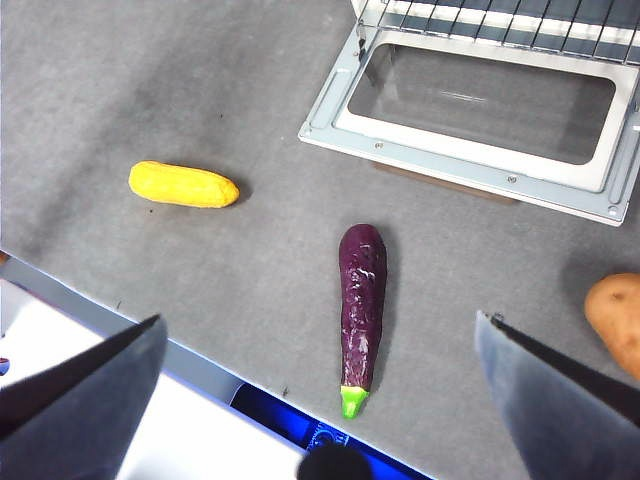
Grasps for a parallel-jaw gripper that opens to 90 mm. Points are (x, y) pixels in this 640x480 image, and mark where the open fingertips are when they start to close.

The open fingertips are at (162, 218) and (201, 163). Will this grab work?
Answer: Yes

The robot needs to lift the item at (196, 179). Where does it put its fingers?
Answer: [[180, 216], [198, 167]]

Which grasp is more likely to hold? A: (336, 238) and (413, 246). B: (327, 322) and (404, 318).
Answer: B

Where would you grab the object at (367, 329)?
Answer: [[335, 318], [397, 316]]

